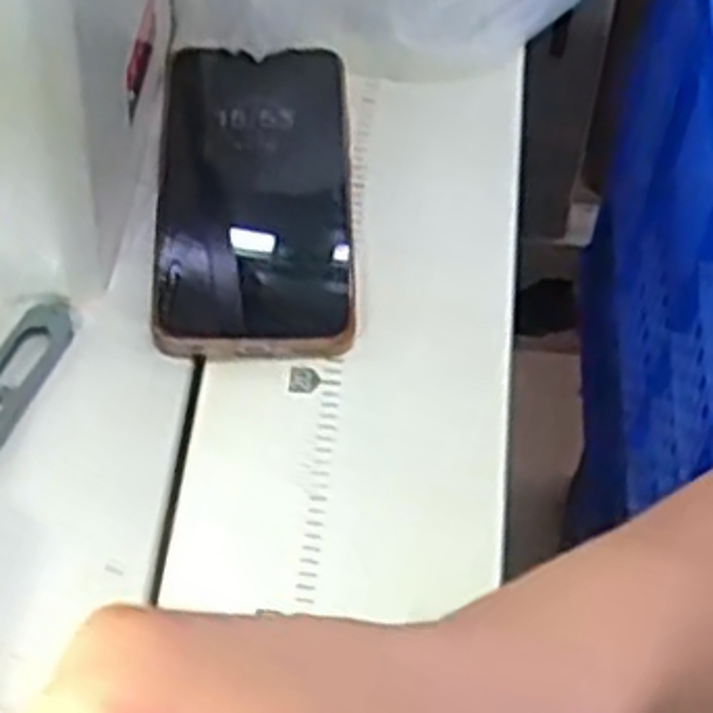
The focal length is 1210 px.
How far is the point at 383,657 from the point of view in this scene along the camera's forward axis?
0.686 ft

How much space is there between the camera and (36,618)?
384 mm

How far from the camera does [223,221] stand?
48.6 centimetres

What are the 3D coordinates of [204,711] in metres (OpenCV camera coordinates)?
(-0.024, 0.057, 0.190)

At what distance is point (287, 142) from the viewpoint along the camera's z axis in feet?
1.679

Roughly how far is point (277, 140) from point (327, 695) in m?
0.347

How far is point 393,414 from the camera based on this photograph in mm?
449

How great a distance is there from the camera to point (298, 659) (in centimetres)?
20.3

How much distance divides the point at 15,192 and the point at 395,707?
0.269m

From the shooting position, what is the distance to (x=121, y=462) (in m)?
0.428

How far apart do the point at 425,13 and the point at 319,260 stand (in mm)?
129

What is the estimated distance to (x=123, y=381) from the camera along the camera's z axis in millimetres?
446

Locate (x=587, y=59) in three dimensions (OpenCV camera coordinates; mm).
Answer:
(202, -259, 1131)

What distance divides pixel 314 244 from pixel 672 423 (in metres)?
0.331

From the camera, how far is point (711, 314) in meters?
0.661

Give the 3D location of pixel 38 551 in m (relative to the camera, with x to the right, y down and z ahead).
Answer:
(-0.107, 0.066, 0.398)

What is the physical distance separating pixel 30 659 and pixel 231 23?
276mm
